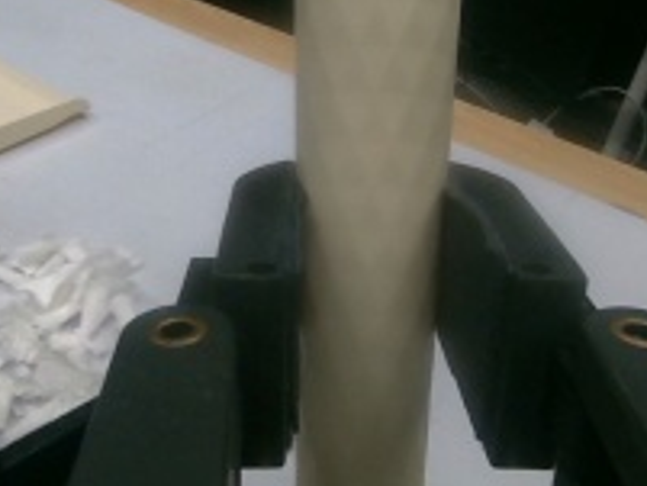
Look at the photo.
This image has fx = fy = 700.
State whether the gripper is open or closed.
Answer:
The gripper is partly open, with its fingers on either side of a pale cylinder.
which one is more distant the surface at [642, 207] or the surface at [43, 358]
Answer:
surface at [642, 207]
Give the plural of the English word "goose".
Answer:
Geese
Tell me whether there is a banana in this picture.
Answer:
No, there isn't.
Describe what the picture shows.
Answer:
Two dark gripper fingers sit on either side of an upright pale beige cylinder above a light table with a wood-coloured edge, with a pile of white scraps to the left.
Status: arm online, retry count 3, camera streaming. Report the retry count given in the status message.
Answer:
3
